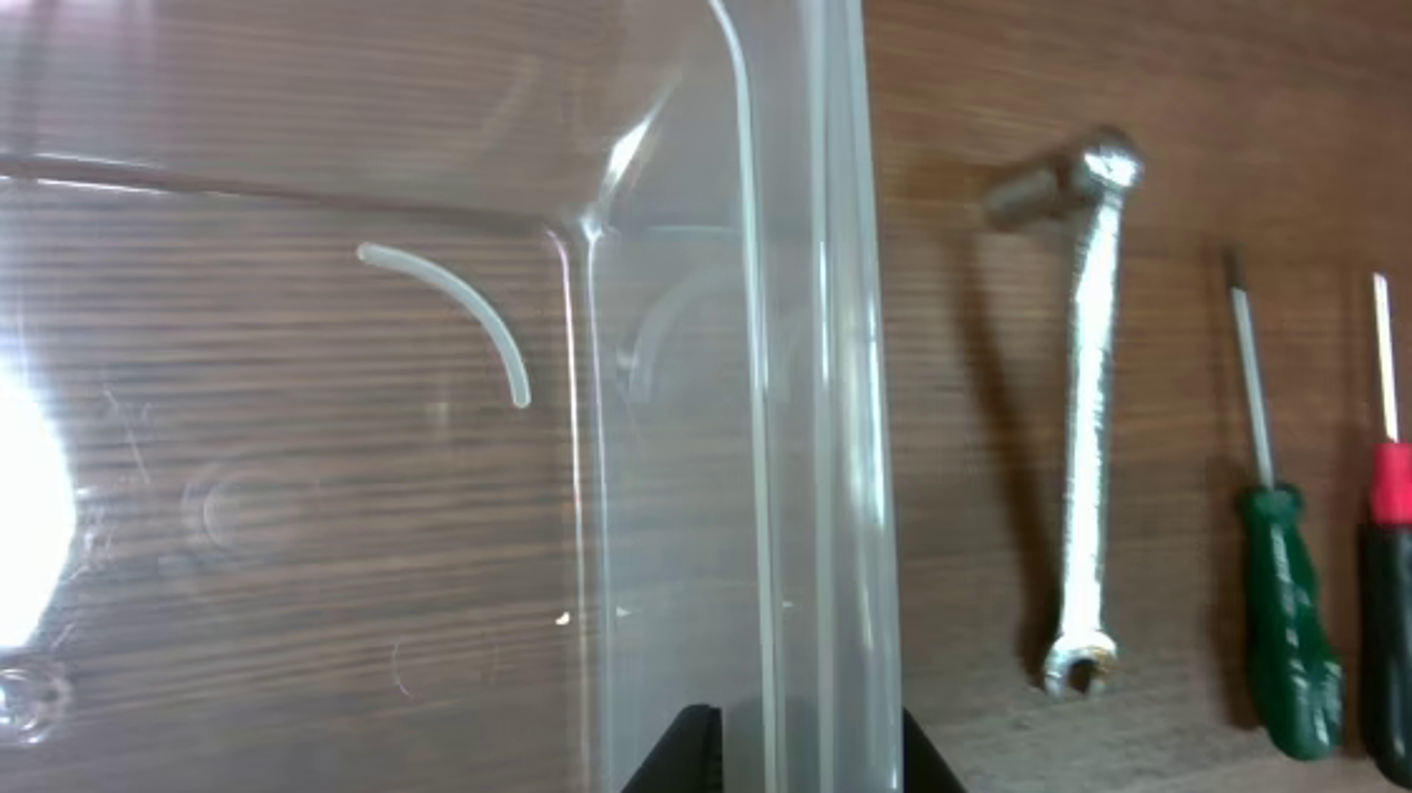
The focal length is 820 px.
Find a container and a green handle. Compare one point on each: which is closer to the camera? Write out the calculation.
Container: pixel (441, 419), depth ≈ 14.8 cm
Green handle: pixel (1297, 680), depth ≈ 20.5 cm
Depths: 14.8 < 20.5
Answer: container
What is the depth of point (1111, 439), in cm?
20.7
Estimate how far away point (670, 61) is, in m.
0.17
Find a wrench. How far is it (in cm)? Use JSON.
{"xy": [1068, 190], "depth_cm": 17.2}
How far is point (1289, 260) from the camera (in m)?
0.23
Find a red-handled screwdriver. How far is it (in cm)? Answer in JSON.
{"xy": [1410, 680], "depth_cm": 22.2}
